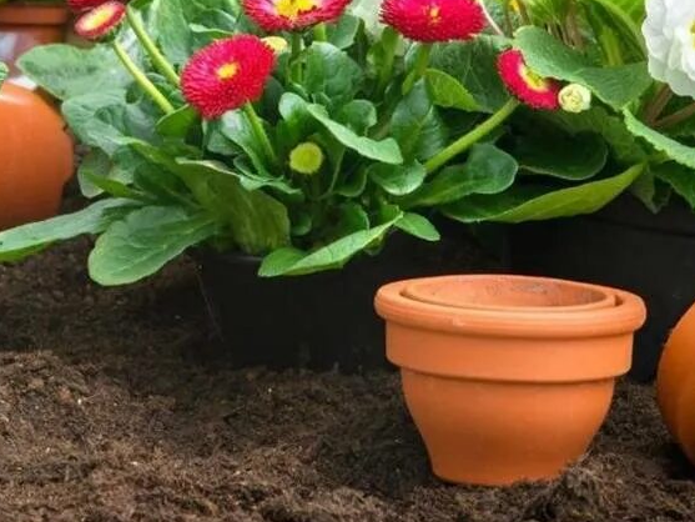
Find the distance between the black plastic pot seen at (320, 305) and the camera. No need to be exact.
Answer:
about 44 in
